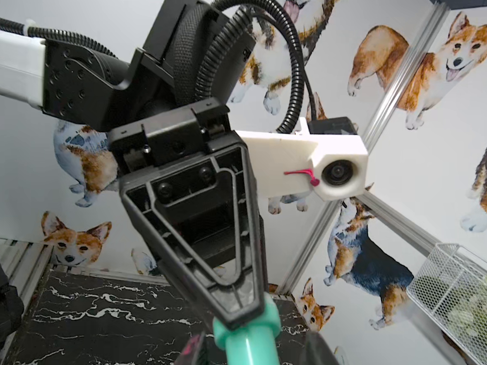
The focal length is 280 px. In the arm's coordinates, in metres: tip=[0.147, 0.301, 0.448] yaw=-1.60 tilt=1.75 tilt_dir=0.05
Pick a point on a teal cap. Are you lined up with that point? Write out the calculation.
Teal cap: at (248, 343)
Spot straight below the gripper: (256, 353)
Offset right in the picture: about -0.003 m
Offset up in the picture: about 0.003 m
Picture right, in the arm's axes = (cos(yaw), sin(yaw)) = (cos(-1.60), sin(-1.60)) = (-0.029, -1.000)
Picture up, in the arm's axes = (-sin(yaw), cos(yaw)) = (1.000, -0.029)
Move = offset right * picture right + offset up * picture up = -0.003 * (-0.029, -1.000) + 0.003 * (1.000, -0.029) = (0.003, 0.003) m
Target = tip + move = (0.147, 0.301) + (0.003, 0.003) = (0.150, 0.304) m
Length of the move = sqrt(0.003^2 + 0.003^2) = 0.004 m
Lined up (within 0.02 m)? 0.004 < 0.02, so yes
